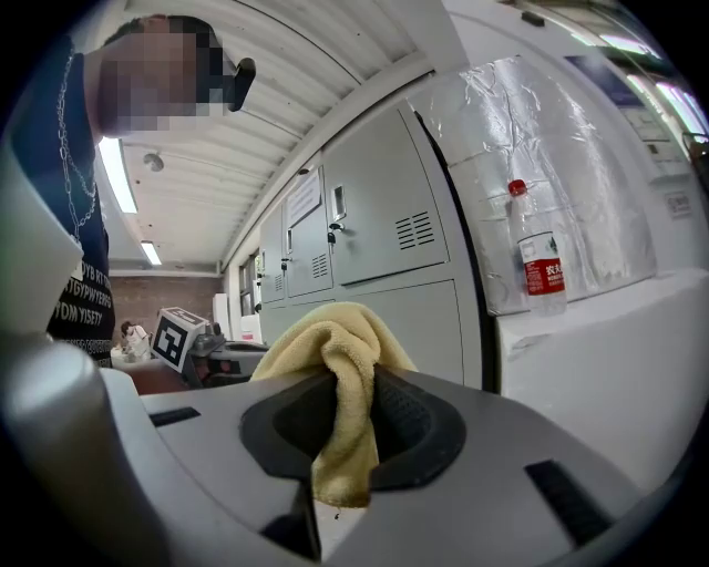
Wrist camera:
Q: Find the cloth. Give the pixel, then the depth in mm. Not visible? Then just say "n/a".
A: (345, 367), 91 millimeters
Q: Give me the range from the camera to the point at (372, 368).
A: 95 millimeters
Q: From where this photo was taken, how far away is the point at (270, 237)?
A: 751 millimeters
